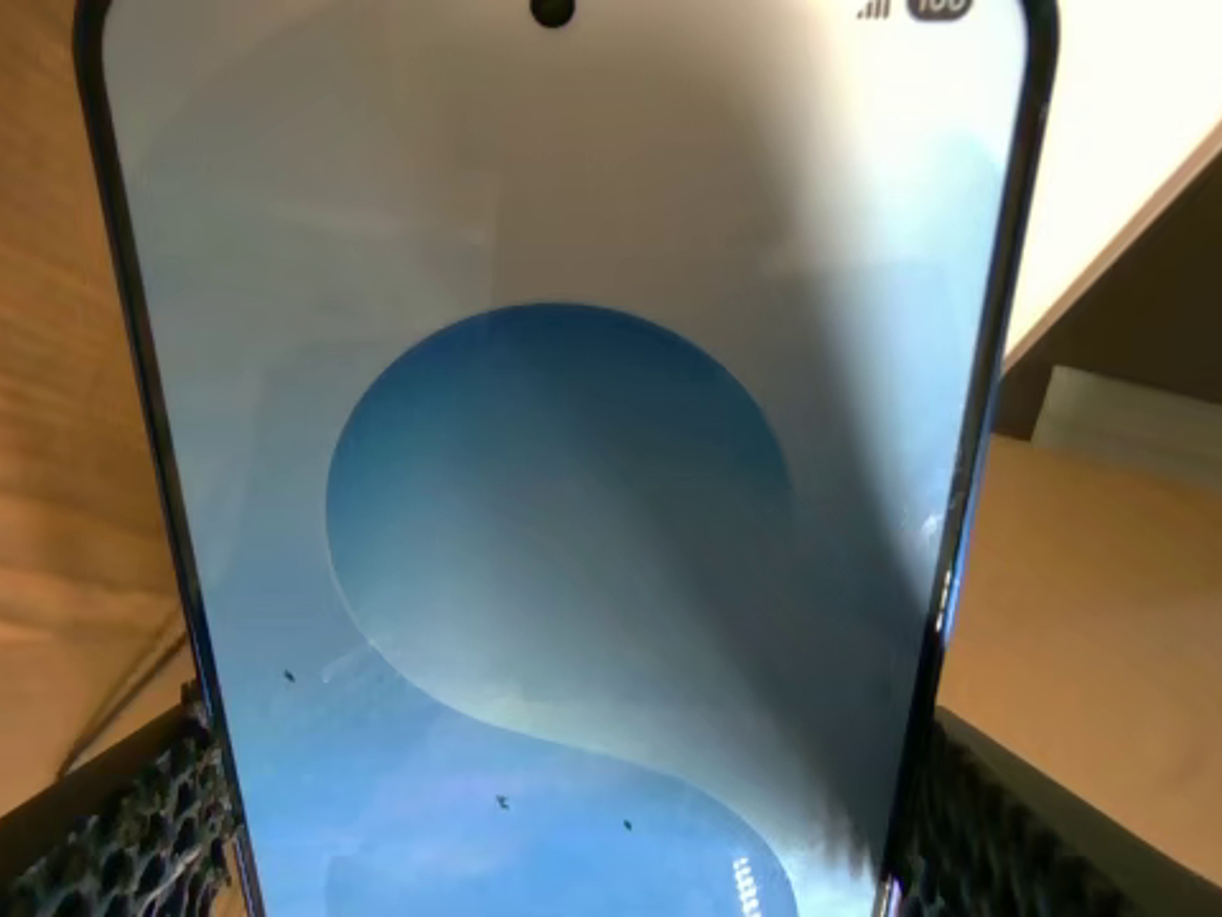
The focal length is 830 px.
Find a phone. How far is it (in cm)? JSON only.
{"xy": [566, 253], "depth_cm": 6.7}
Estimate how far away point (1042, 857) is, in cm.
6.6
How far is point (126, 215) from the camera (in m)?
0.067
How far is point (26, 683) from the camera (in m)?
0.308
